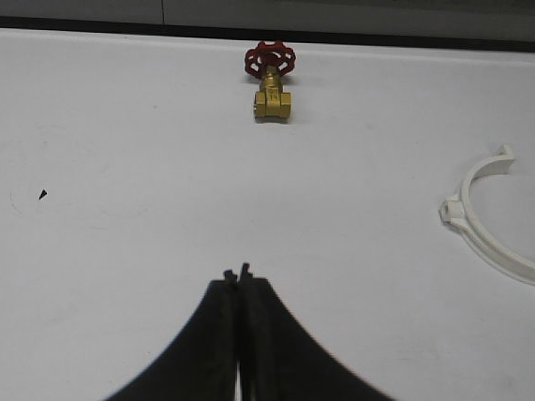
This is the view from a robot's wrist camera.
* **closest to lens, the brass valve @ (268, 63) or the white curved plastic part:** the white curved plastic part
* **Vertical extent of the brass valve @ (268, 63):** 4.2 centimeters
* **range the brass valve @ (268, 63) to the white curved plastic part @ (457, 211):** 22.3 centimeters
